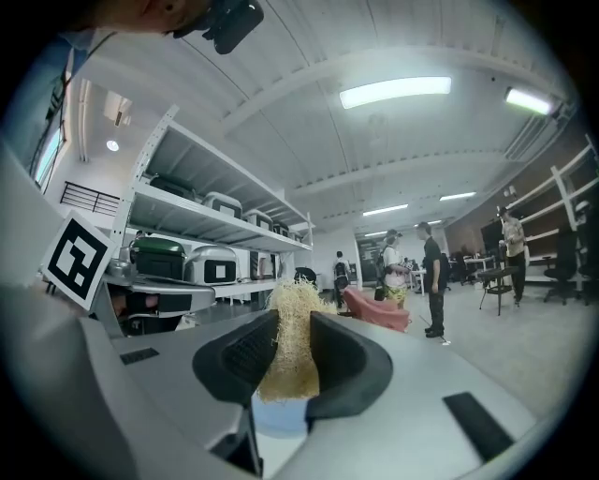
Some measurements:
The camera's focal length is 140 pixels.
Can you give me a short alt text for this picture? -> A fisheye view of a gripper holding a pale yellow, fibrous object in a large room with shelves and people.
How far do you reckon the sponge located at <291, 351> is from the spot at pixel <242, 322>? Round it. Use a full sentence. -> A string stretched from the sponge located at <291, 351> to the spot at pixel <242, 322> would measure 5 cm.
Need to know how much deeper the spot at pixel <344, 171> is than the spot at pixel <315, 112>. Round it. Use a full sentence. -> The depth of the spot at pixel <344, 171> minus the depth of the spot at pixel <315, 112> comes out to 111 cm.
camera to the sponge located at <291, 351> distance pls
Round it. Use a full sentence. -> Along the camera's viewing axis, the sponge located at <291, 351> is 10 cm out.
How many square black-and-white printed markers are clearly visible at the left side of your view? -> One
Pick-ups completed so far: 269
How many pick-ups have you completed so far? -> 269 pick-ups
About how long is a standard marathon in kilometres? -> About 42 kilometres
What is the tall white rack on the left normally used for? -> Storing things on shelves
